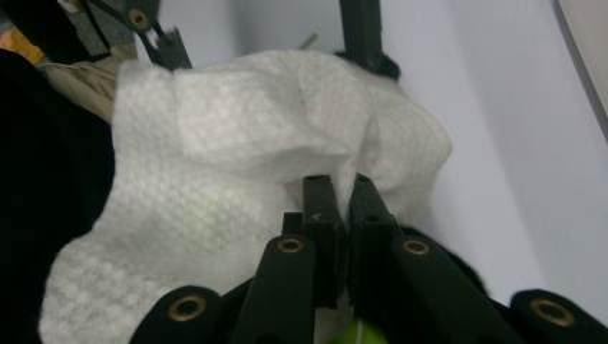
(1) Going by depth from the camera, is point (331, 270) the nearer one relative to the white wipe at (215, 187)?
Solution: Yes.
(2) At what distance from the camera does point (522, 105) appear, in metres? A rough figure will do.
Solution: About 0.24 metres.
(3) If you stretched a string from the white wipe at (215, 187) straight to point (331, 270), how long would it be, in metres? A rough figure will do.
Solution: About 0.06 metres.
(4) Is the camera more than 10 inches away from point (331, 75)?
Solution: No.
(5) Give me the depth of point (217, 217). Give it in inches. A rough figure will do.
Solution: About 5 inches.
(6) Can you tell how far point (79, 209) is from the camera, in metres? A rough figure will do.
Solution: About 0.28 metres.
